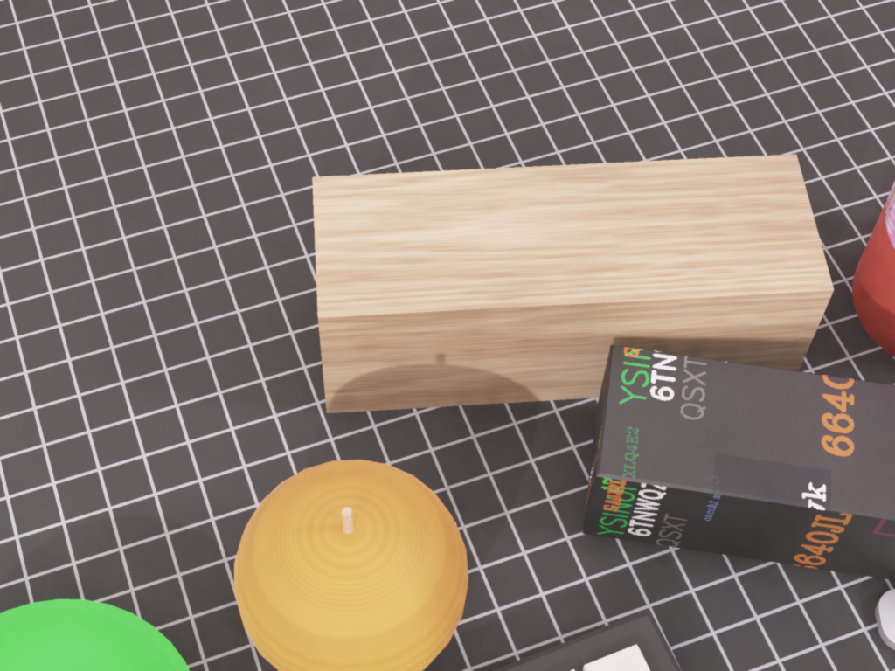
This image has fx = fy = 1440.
1. how much behind the surface at <476, 638> is the surface at <307, 295>
6.3 cm
2. I'd like to know the distance between the surface at <307, 295> and the surface at <564, 484>.
10.7 cm
3. Estimate the camera's range to the block near <558, 276>.
41.7 cm
4. is the surface at <356, 47> more distant from the lens than the surface at <425, 380>
True or false?
true
5. Given 30 cm, is the surface at <389, 191> nearer the camera than that? True or false?
false
